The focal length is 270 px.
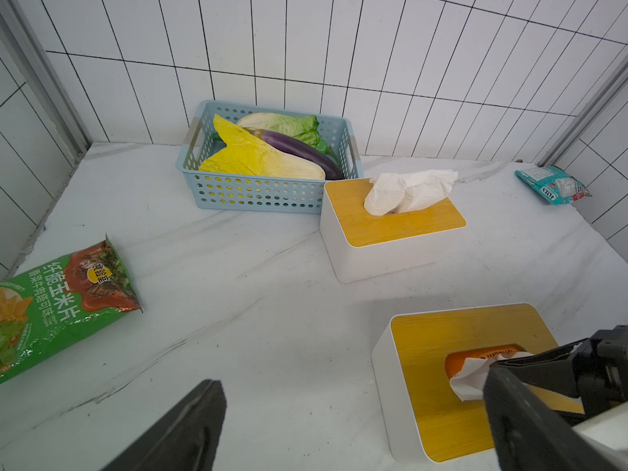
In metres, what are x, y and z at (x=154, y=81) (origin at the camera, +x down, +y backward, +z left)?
(-0.259, -0.512, 0.283)

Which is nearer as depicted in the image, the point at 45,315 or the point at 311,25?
the point at 45,315

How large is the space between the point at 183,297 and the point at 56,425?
0.509 ft

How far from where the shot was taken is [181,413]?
0.270 ft

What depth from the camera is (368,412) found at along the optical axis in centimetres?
31.9

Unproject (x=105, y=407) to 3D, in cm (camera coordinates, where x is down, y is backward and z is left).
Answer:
(16.9, -30.2, 21.7)

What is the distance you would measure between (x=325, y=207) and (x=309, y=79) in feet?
0.904

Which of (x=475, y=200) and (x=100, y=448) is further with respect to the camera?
(x=475, y=200)

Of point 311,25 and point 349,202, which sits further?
point 311,25

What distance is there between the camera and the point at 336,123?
1.897 feet

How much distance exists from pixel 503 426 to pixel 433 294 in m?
0.383

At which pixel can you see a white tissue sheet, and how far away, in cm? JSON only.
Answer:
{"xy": [466, 376], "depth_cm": 25.8}

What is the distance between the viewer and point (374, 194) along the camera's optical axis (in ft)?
1.229

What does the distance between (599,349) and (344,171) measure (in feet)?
1.496

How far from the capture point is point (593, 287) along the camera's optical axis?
477 mm

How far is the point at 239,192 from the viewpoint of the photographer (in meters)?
0.453

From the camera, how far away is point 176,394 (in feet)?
1.028

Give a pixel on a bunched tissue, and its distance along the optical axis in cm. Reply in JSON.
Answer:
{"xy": [410, 192], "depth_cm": 36.4}

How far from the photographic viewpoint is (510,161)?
0.773 metres
